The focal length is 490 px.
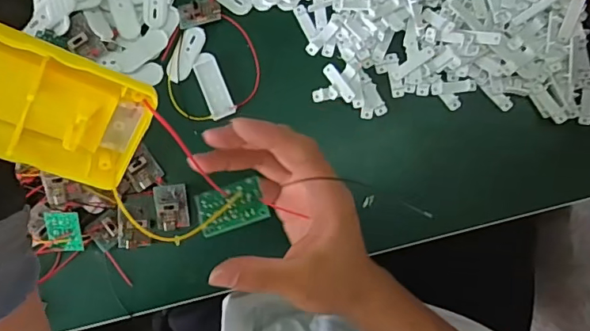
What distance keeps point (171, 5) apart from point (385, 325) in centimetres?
30.6

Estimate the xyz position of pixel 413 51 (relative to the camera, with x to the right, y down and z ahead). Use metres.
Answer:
(0.095, -0.092, 0.402)

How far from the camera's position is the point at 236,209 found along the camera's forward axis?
259 mm

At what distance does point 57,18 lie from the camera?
38.1 centimetres

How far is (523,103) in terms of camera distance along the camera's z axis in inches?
15.71

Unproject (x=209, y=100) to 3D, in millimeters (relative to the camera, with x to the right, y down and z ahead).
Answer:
(-71, -54, 410)

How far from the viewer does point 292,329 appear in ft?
1.70

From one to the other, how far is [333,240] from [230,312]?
268 mm

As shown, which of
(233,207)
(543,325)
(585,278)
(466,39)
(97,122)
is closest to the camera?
(97,122)

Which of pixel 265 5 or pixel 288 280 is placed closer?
pixel 288 280

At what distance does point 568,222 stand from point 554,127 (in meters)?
0.26

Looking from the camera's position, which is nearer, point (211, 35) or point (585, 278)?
point (211, 35)

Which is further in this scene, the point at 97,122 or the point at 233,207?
the point at 233,207

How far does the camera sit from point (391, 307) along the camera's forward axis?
1.131 ft

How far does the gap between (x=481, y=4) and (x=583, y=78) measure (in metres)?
0.10

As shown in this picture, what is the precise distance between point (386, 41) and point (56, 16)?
26.2 centimetres

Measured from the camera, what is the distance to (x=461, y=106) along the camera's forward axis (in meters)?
0.40

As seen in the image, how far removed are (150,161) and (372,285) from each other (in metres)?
0.21

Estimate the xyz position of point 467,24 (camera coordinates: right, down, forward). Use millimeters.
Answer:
(136, -110, 393)

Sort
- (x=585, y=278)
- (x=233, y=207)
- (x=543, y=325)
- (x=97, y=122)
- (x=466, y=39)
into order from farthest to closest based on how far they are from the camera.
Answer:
(x=543, y=325), (x=585, y=278), (x=466, y=39), (x=233, y=207), (x=97, y=122)

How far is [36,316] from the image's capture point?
23.3 centimetres

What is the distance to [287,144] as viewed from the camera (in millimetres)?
269

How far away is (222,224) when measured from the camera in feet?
0.83
